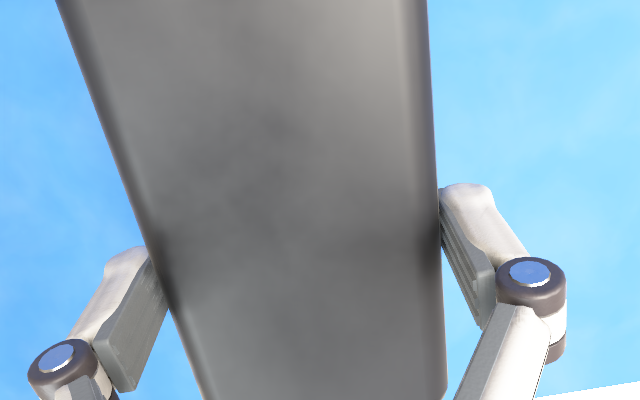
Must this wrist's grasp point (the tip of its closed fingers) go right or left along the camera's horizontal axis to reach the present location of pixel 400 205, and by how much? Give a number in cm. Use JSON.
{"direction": "right", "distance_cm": 2.3}

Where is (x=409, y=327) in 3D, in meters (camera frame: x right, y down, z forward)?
(0.022, 0.032, 0.130)

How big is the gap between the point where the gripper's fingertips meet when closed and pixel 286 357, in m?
0.026

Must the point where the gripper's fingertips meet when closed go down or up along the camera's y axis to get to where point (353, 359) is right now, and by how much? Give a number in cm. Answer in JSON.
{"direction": "down", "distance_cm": 2.6}

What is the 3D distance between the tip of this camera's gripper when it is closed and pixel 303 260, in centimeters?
0.9

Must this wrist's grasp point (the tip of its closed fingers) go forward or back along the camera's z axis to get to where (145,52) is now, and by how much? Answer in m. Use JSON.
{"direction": "back", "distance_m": 0.031}

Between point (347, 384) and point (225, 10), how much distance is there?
0.319 feet

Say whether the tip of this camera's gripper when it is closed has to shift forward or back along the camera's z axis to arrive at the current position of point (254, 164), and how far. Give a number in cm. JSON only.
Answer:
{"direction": "back", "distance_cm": 2.0}

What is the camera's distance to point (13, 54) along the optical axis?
0.694ft

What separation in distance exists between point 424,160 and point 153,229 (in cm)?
6.1

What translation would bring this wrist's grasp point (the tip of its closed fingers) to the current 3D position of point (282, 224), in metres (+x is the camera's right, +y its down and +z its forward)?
(-0.003, -0.009, -0.013)

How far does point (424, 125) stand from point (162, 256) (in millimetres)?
65

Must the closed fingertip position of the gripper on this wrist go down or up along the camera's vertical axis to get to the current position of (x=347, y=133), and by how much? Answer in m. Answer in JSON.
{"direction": "up", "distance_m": 0.028}

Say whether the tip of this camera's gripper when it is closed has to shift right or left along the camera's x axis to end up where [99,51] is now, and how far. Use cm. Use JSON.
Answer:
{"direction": "left", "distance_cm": 3.6}

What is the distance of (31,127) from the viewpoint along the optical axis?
226 mm

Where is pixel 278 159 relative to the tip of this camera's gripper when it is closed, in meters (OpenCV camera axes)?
(-0.003, -0.023, -0.020)

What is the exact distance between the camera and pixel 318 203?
0.371ft

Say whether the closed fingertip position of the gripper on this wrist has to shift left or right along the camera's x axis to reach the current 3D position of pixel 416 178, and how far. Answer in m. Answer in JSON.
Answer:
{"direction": "right", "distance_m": 0.026}

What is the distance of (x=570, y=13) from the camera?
20.7 centimetres

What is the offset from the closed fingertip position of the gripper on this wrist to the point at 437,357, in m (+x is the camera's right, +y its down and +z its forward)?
(0.036, 0.026, 0.008)
